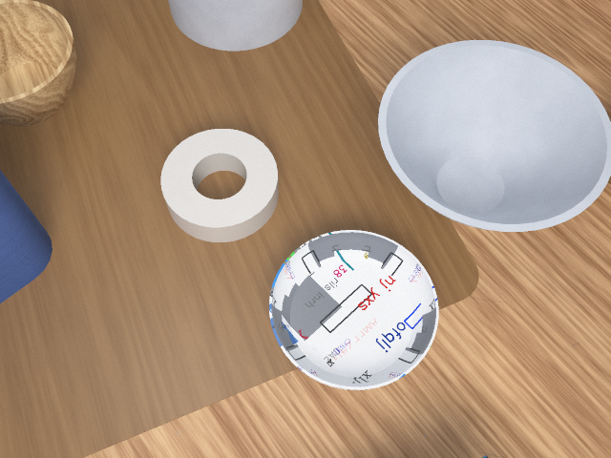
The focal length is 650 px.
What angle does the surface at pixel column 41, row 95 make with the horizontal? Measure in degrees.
82

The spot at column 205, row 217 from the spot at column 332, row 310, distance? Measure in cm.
8.8

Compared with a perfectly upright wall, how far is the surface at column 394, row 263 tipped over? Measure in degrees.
36

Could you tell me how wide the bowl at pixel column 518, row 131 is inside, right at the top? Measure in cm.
11.6

